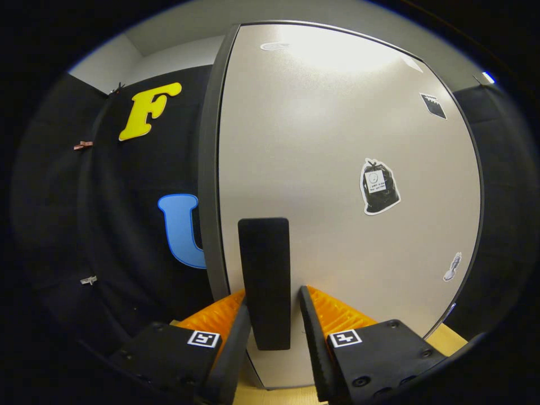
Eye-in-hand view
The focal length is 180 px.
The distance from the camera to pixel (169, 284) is 0.534 meters.
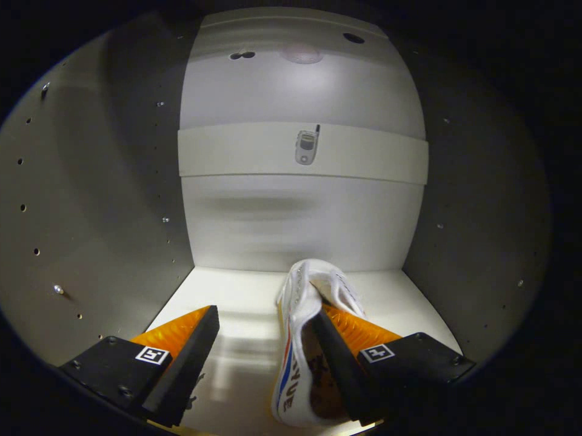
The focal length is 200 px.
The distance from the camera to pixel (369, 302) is 0.215 meters.
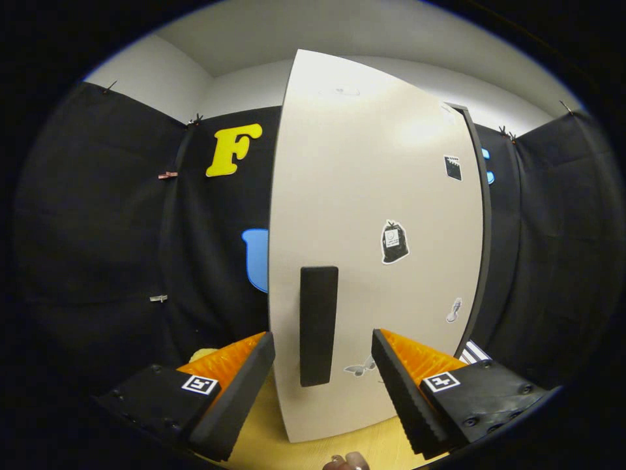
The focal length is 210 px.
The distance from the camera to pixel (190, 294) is 0.822 meters.
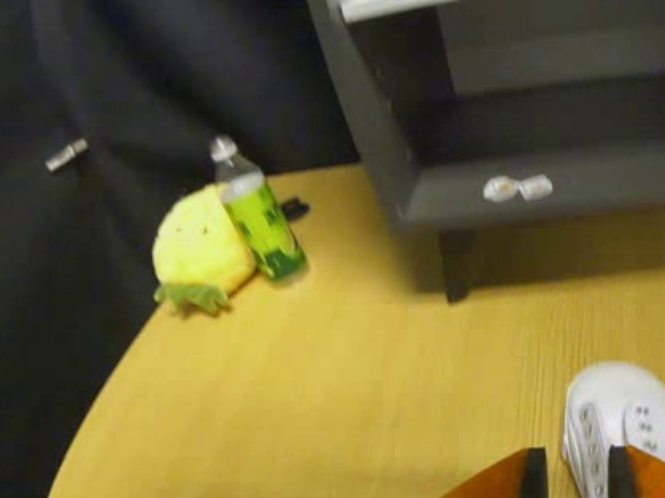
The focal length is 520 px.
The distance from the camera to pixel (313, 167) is 0.877 meters.
